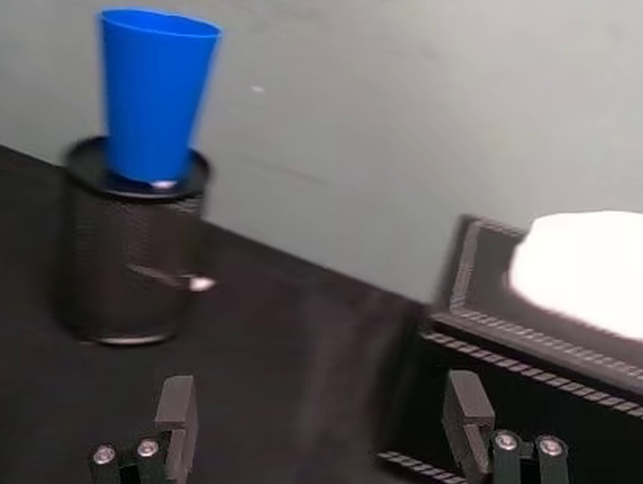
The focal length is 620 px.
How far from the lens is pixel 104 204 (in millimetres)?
304

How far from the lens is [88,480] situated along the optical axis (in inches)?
10.58

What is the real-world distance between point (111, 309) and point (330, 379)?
130 millimetres

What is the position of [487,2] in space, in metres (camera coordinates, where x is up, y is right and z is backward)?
(0.237, 0.164, -0.604)

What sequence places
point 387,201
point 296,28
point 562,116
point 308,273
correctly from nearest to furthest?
point 308,273 → point 562,116 → point 296,28 → point 387,201

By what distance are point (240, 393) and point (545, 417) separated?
152 millimetres

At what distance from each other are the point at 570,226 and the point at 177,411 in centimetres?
25.1

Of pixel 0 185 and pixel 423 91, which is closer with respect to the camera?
pixel 0 185

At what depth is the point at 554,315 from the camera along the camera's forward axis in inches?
11.62

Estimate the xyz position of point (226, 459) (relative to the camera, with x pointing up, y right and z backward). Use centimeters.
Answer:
(-10.2, -4.5, -29.6)

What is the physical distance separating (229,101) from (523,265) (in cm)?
51.3

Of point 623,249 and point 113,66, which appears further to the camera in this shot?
point 623,249

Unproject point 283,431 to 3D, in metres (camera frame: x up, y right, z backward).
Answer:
(-0.095, -0.019, -0.320)

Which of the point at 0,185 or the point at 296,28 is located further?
the point at 296,28

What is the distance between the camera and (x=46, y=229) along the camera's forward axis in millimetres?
434

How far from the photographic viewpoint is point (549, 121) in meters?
0.630

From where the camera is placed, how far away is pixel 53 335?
13.43 inches

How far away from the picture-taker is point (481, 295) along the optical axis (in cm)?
29.8

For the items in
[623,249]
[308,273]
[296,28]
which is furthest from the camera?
[296,28]

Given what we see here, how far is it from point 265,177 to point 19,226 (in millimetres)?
379

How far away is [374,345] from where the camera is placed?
1.321ft

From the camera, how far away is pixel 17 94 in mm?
865

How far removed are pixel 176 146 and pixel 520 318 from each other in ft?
0.614
